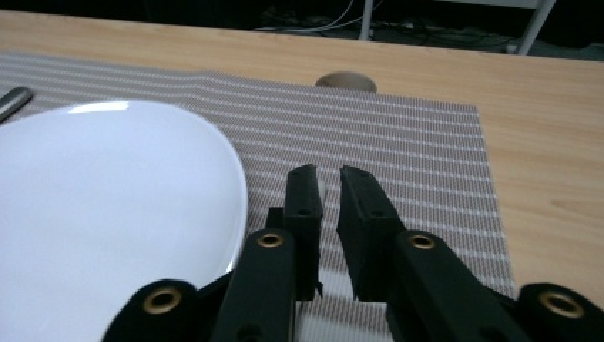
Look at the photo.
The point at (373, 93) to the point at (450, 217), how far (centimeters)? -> 12.0 centimeters.
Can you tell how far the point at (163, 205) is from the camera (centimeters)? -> 17.2 centimeters.
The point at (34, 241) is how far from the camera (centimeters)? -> 16.0 centimeters.
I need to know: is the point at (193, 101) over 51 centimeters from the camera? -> No.
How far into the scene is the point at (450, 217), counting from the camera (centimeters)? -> 16.6 centimeters.
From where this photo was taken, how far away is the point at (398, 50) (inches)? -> 11.5 inches.
